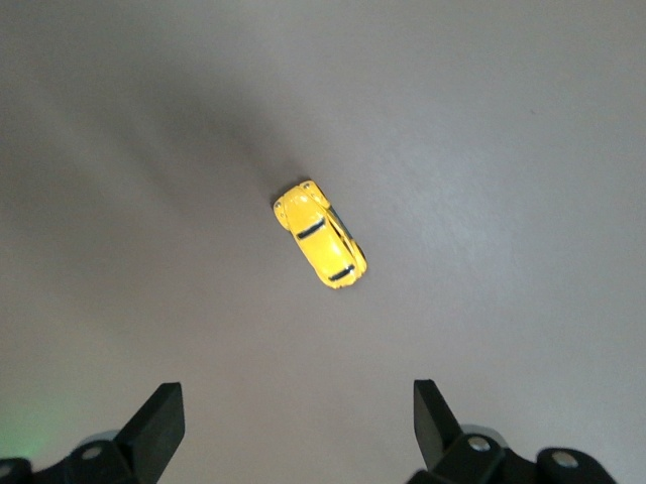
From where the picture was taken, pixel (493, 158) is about 35.1 cm away.
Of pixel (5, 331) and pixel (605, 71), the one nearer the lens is pixel (605, 71).
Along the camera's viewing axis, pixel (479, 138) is 34.7 cm out.
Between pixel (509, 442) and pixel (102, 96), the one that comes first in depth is pixel (102, 96).
